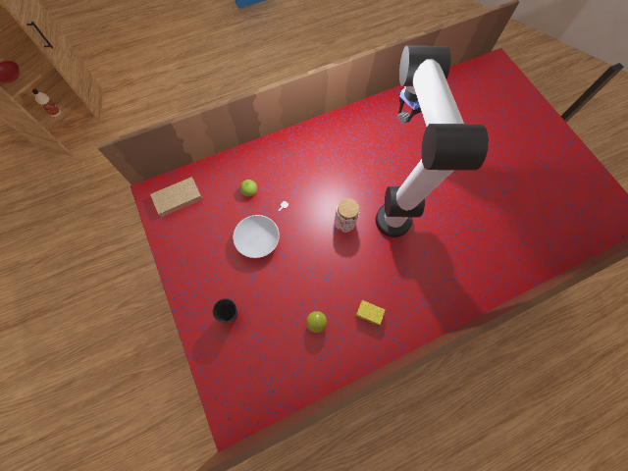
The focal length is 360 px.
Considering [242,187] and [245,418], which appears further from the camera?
[242,187]

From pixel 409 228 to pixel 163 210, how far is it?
954mm

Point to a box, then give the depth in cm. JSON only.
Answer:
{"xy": [176, 196], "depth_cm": 140.5}

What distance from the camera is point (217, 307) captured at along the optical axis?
4.005ft

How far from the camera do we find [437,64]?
0.974 metres

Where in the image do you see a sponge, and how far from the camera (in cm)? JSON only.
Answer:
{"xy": [370, 313], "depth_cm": 125.1}

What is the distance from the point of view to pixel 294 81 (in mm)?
1421

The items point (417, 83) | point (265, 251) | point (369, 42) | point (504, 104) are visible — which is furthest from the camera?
point (369, 42)

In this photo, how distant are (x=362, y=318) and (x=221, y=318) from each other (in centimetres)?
49.4

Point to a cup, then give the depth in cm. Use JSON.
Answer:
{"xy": [225, 311], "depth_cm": 127.8}

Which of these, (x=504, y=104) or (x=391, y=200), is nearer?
(x=391, y=200)

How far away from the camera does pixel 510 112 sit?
162.8 cm

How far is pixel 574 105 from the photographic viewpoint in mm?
2087

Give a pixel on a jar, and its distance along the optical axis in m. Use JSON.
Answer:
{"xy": [346, 215], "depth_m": 1.279}

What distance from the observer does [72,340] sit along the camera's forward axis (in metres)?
1.826

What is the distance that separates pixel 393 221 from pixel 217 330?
748 mm

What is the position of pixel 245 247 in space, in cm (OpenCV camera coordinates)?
(-25.9, 4.7, 135.9)

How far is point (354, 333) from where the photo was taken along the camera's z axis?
1.265 m

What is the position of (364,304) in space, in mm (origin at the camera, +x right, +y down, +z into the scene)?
(178, 244, 1261)

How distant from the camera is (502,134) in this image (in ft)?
5.192

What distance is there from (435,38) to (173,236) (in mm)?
1394
